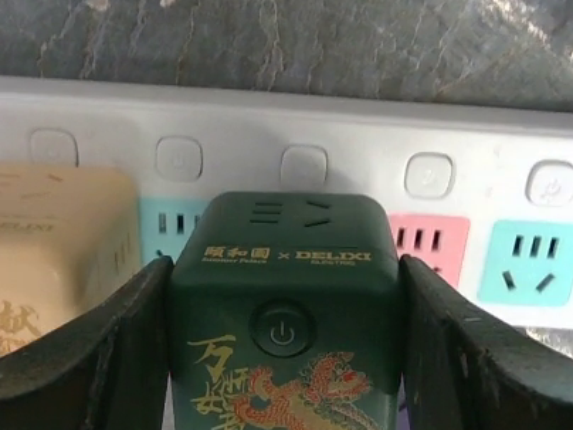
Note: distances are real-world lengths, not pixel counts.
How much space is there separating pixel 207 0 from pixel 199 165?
0.192ft

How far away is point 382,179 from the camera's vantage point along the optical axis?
0.19 meters

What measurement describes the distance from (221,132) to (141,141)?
0.03m

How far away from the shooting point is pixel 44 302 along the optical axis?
14.0 centimetres

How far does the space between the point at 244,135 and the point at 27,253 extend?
0.248ft

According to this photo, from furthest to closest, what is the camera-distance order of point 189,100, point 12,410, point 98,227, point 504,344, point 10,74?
point 10,74
point 189,100
point 98,227
point 504,344
point 12,410

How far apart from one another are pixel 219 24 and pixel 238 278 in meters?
0.11

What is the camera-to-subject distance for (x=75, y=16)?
0.20 meters

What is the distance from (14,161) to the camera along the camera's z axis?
187mm

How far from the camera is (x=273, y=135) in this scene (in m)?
0.18

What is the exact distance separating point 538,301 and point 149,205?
145 millimetres

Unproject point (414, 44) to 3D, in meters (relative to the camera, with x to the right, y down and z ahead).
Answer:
(0.046, -0.061, 0.196)

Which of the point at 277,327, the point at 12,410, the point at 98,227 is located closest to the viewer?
the point at 12,410

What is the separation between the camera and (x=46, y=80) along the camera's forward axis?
198 mm

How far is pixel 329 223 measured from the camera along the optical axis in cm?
14.7

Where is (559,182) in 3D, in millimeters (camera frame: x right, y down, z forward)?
(92, -11, 184)

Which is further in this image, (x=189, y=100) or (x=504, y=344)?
(x=189, y=100)

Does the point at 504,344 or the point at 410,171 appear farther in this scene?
the point at 410,171

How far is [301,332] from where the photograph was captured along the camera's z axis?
0.12 m

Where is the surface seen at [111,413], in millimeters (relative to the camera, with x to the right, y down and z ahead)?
(-26, 30, 85)

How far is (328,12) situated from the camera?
0.19m

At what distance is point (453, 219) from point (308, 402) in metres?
0.09
